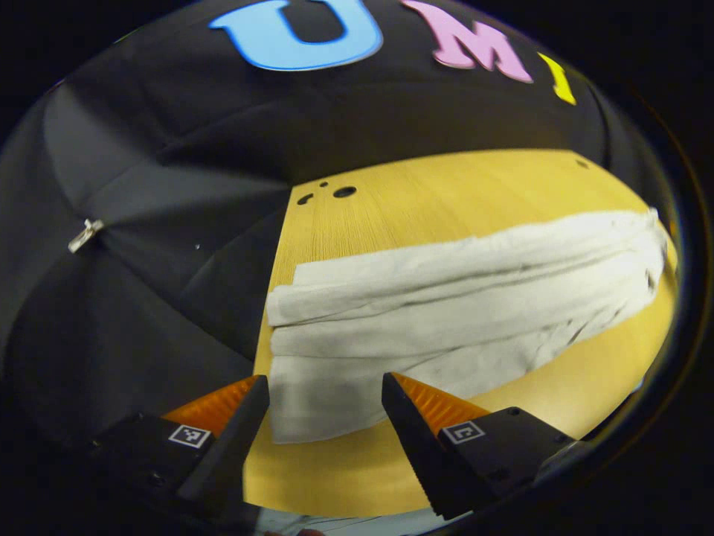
As for the white trousers seen at 441,305 and the wooden table seen at 441,193, the farther away is the wooden table.
The estimated depth of the spot at pixel 407,317 from the camera is twenty-four centimetres.
When the spot at pixel 484,270 and the spot at pixel 516,315 are compared by camera distance, the farther is the spot at pixel 484,270.
